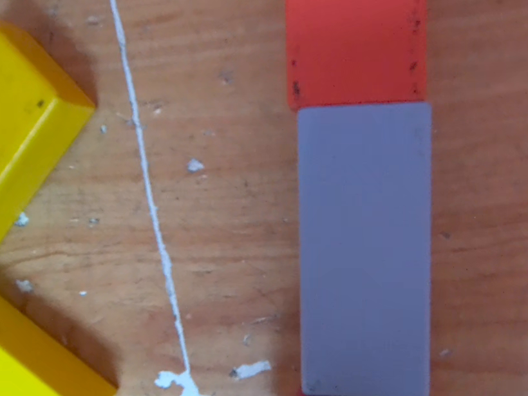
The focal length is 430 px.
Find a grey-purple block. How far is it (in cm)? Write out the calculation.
Pixel: (364, 147)
Edge pixels: (300, 252), (430, 252)
Size in the image = 430 - 300 = 130 px
Physical size ≈ 2.8 cm
Distance = focal length * physical size / size in the image = 430 * 2.8 / 130 = 9.3 cm
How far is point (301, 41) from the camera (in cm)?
9.4
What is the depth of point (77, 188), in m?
0.123
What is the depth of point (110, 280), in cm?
12.4
